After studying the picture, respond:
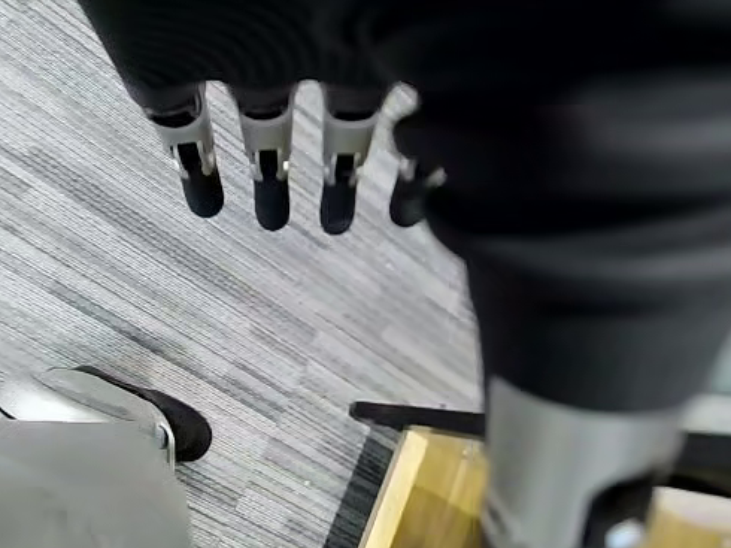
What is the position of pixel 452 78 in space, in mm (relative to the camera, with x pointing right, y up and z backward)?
(8, 19, -46)

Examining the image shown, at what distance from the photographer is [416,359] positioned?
28.10 inches

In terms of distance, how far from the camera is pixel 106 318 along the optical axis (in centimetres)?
52.1

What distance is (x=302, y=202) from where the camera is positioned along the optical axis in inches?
26.45

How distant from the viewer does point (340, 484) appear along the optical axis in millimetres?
620

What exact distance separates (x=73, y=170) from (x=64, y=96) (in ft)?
0.30

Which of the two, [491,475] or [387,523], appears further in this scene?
[387,523]

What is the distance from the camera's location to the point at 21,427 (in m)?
0.18

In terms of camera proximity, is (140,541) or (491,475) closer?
(491,475)

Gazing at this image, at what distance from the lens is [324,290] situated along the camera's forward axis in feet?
2.17

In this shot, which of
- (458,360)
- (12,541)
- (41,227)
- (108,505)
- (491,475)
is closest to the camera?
(491,475)

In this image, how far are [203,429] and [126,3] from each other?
544 millimetres

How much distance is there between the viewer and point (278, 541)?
0.57m

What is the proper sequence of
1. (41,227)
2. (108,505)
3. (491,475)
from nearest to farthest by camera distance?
(491,475), (108,505), (41,227)

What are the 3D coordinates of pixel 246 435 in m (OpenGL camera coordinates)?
(-0.149, -0.205, -0.573)

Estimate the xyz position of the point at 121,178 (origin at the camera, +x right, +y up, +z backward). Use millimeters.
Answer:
(-295, 115, -558)

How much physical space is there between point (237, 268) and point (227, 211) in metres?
0.08

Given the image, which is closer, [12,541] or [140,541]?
[12,541]

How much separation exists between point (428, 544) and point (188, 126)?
0.55 m

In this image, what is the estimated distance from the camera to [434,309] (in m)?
0.75

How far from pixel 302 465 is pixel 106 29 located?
23.89 inches

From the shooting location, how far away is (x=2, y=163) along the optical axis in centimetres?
50.2

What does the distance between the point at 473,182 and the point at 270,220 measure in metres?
0.16
